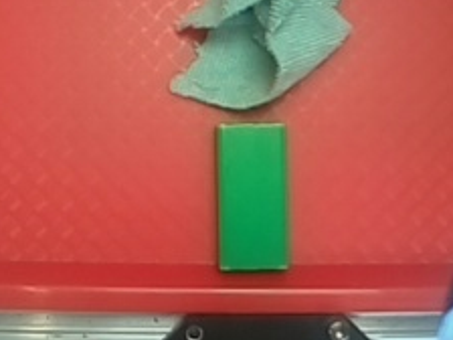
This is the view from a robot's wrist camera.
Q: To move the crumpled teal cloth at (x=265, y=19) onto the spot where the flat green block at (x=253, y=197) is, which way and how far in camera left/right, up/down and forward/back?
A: left: 0.2 inches, down: 2.9 inches, forward: 0.1 inches
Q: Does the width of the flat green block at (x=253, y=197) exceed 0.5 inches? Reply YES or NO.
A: YES
